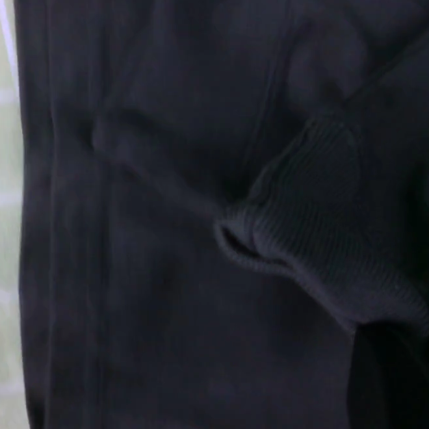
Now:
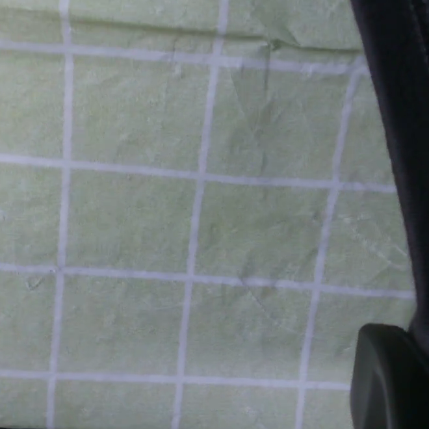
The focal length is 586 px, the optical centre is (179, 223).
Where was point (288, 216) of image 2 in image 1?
out of view
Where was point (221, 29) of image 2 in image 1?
out of view
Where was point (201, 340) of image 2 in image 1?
out of view
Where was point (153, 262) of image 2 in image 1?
out of view
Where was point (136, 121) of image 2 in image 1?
out of view
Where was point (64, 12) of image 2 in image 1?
out of view
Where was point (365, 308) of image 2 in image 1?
out of view
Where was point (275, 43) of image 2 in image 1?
out of view
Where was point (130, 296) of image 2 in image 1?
out of view
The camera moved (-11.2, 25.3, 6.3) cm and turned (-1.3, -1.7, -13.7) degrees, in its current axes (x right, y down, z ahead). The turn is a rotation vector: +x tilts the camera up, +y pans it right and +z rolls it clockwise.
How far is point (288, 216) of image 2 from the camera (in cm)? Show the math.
Same point in image 1: out of view, so can't triangulate
Depth ≈ 21.5 cm
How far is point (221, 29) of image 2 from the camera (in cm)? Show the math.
Same point in image 1: out of view, so can't triangulate
Depth ≈ 19.8 cm
